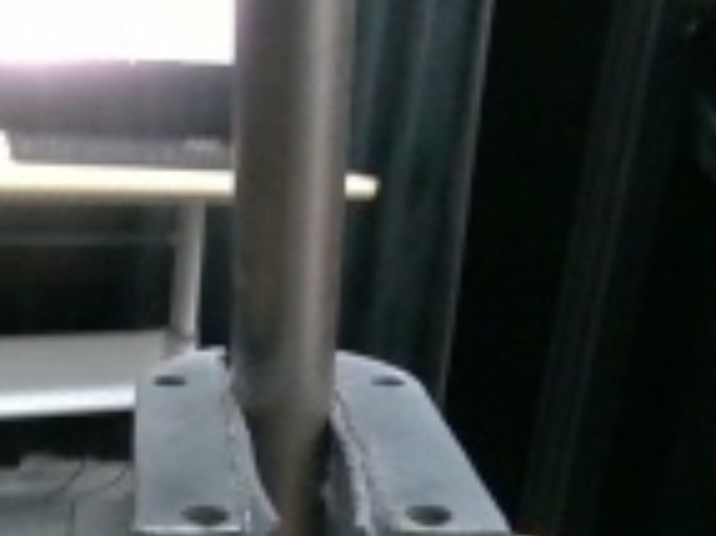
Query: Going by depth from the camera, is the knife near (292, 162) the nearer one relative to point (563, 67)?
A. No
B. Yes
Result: B
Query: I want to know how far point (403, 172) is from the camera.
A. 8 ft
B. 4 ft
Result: A
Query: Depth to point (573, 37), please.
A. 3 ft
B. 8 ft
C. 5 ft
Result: C
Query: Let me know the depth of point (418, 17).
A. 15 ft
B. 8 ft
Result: B
